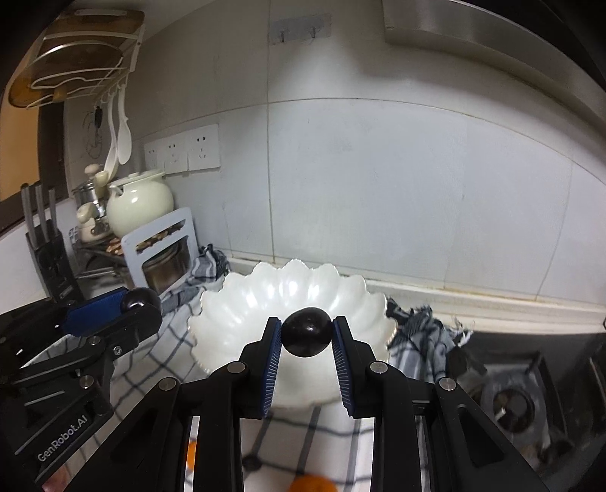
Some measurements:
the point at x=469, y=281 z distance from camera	365 mm
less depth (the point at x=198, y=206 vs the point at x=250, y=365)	the point at x=250, y=365
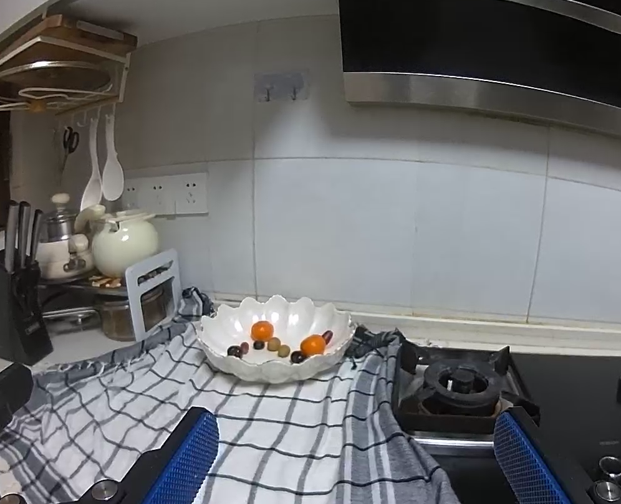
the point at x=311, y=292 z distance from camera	818 mm
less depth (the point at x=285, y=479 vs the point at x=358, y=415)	the point at x=285, y=479
